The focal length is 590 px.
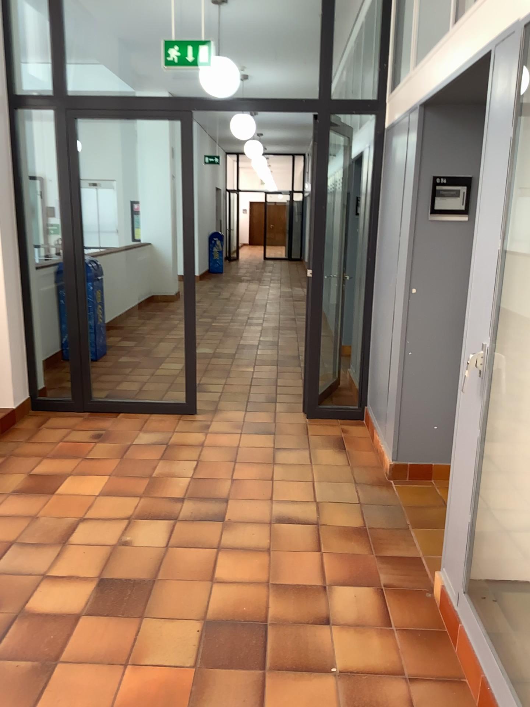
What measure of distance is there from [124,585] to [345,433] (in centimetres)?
221

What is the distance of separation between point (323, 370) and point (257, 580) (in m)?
2.47

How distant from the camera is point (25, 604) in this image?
2.39m

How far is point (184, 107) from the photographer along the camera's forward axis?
13.6ft

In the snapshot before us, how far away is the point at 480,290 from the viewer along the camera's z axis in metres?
2.04

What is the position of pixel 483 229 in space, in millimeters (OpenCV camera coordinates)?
(767, -408, 2053)

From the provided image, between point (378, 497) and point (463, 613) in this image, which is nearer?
point (463, 613)

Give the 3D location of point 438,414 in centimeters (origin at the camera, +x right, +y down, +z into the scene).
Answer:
(107, 42, 358)

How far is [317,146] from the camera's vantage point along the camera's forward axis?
14.0 feet

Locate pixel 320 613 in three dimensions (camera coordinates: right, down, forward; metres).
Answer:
(0.23, 1.08, 2.38)

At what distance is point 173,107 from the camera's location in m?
4.16

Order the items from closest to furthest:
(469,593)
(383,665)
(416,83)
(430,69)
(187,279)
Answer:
(383,665)
(469,593)
(430,69)
(416,83)
(187,279)

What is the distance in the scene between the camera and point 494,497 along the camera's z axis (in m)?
2.33

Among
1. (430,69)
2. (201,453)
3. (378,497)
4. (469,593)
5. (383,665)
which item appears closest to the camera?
(383,665)

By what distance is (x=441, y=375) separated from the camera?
11.5ft

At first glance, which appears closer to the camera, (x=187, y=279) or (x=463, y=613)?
(x=463, y=613)

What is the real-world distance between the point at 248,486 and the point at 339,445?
2.99ft

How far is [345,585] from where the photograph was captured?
2559mm

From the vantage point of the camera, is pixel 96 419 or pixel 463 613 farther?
pixel 96 419

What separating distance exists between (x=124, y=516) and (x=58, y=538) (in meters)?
0.35

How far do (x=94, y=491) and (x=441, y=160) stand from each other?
269cm

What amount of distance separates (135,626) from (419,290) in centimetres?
232

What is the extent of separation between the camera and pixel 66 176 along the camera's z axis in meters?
4.33
